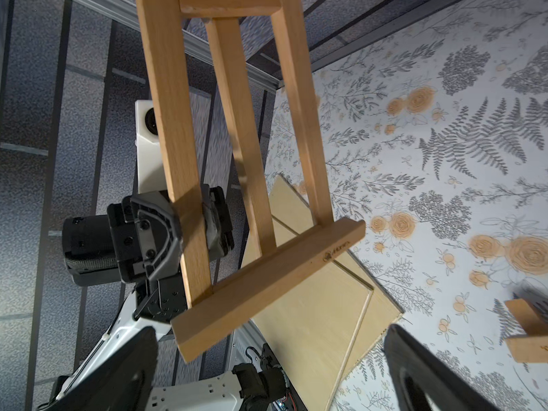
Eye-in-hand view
1. Along the optical axis, what's the offset from the point at (420, 276) to the point at (11, 41)? Measure in mm. Just the number.
106
2. Please report the distance between the lens and the point at (87, 307). Measure in mm. Just the number.
583
3. Measure the straight-line distance from the point at (360, 88) to the point at (116, 347). Measure in mm. Just the number.
575
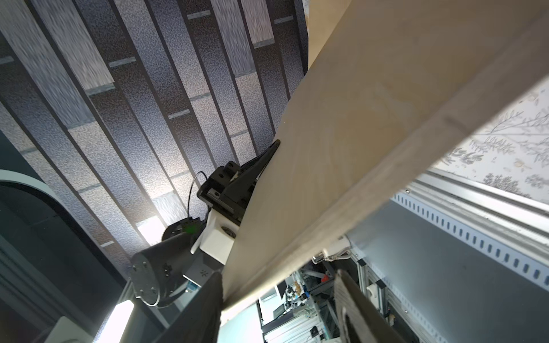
4. Along the optical axis, what's the offset from the point at (481, 136) to the point at (227, 79)? Measure in mm. Just the number.
371
5. Please report the distance between the lens and the point at (290, 17). Measure in mm. Just the number.
663
6. Measure the straight-line distance from the point at (481, 136) to the point at (227, 79). Measure in mm. Just the number.
658
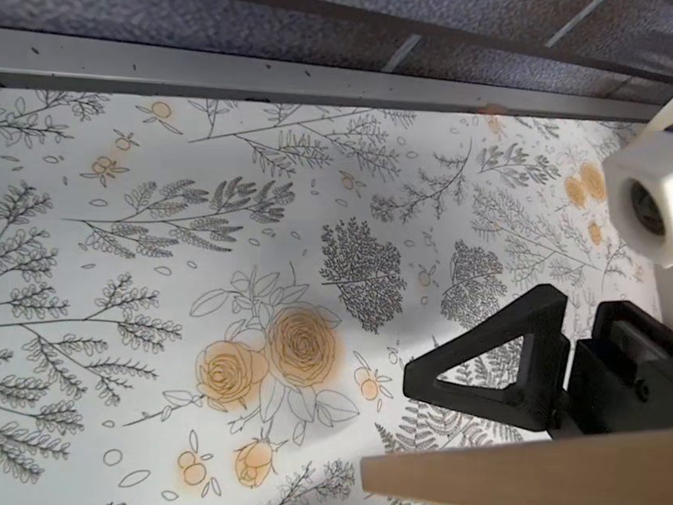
7. Along the optical axis, what's the offset from the point at (613, 380) to the point at (449, 418)? Measure in mm. Just the number.
91
8. Please report the distance between the lens and the point at (66, 258). Measure in mm. Just the number.
222
9. Measure the straight-line distance from the point at (209, 380) to the point at (66, 258). Measure in mm. Just the number.
74
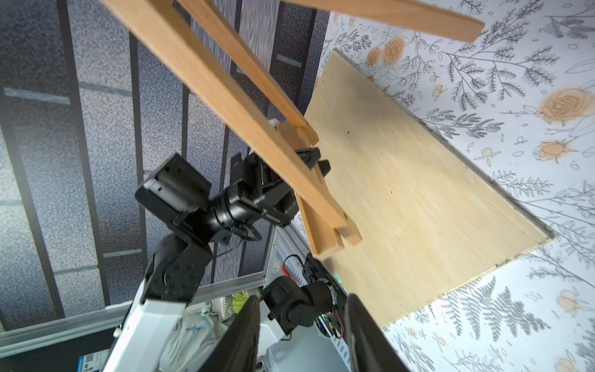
10. Please report the distance between the lens and the point at (233, 90). Measure in mm. Just the number.
109
11. Measure the straight-line distance from the point at (438, 320) to the point at (203, 292). Measure in mm. Just the number.
654
